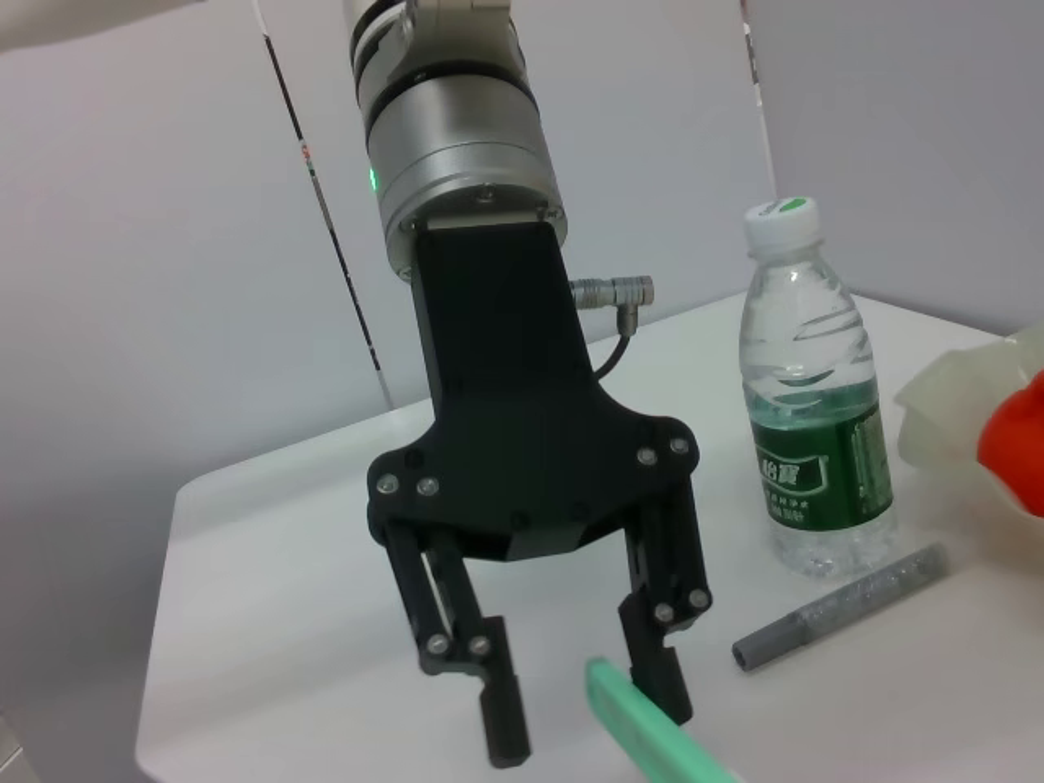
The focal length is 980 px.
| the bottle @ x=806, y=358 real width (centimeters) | 6 |
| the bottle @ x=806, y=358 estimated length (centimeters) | 18 |
